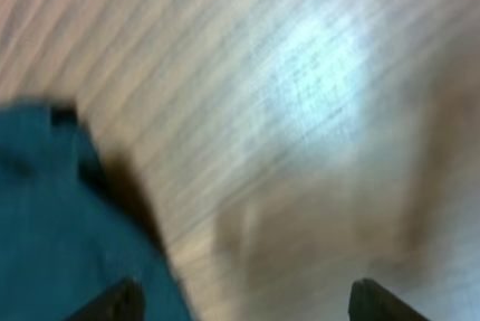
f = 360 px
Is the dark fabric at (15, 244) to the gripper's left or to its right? Left
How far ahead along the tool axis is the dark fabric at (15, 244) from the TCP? 2.3 inches
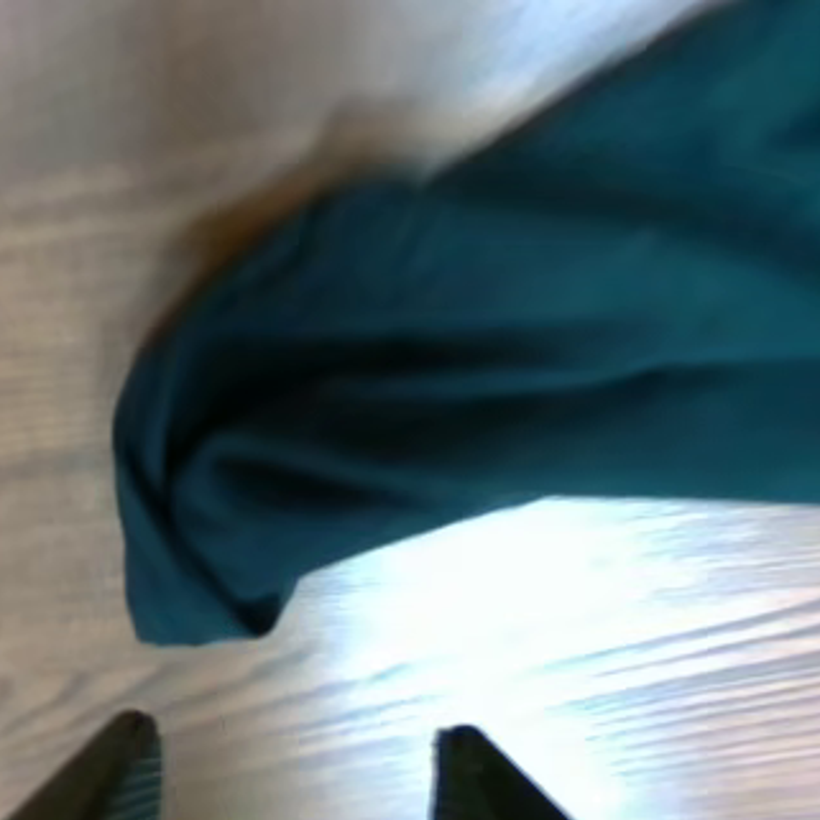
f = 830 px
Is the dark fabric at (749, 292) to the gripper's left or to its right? Right
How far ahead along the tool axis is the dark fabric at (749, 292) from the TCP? 4.9 inches
